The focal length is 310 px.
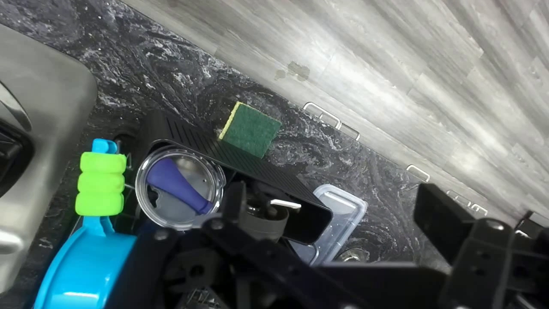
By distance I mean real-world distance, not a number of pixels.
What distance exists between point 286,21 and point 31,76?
1.057 metres

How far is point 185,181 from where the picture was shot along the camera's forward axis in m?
0.320

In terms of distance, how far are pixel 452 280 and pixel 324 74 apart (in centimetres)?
150.6

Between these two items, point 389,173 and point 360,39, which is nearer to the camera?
point 389,173

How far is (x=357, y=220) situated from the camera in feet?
2.279

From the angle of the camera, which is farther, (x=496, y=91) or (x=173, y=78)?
(x=496, y=91)

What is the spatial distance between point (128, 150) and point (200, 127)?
0.110m

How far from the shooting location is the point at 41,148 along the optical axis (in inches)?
20.85

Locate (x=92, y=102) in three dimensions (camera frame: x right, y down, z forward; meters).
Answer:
(-0.233, -0.068, 0.403)

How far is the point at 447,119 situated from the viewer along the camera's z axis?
6.650ft

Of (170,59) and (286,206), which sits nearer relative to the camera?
(286,206)

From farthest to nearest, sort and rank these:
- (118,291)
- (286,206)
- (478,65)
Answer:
(478,65), (286,206), (118,291)

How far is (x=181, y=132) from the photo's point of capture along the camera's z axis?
0.355 metres

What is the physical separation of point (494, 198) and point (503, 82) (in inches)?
46.43

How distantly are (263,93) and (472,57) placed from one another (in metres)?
1.909

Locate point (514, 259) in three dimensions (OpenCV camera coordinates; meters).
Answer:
(0.085, 0.037, 0.111)

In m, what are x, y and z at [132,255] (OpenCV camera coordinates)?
(-0.043, 0.031, 0.097)

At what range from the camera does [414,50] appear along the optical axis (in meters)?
1.673

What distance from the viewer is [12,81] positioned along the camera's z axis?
477 millimetres

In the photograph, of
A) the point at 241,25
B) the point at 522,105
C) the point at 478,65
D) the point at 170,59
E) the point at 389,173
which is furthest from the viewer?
the point at 522,105

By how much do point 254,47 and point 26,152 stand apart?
0.983 metres

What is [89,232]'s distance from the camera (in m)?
0.261

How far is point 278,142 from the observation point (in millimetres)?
533
